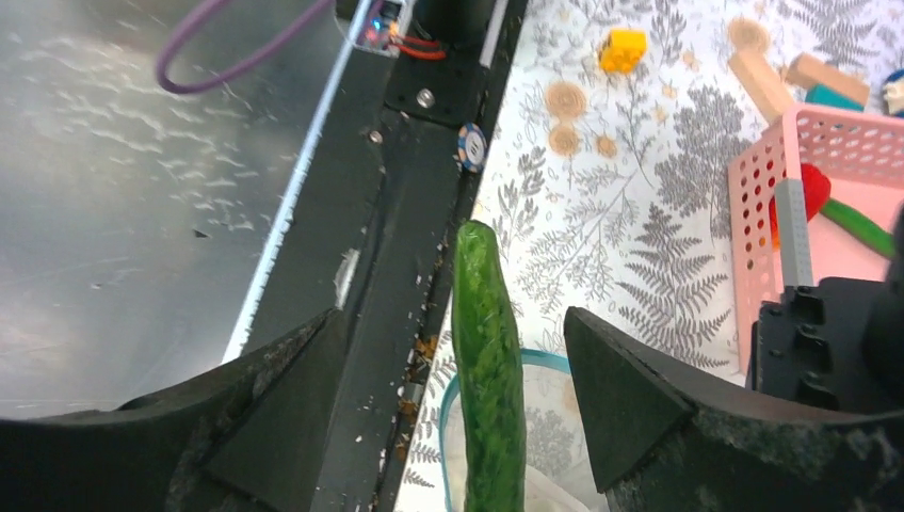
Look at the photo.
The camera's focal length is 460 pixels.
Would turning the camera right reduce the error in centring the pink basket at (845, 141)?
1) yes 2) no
1)
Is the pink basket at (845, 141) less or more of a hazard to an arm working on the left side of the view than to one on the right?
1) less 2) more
1)
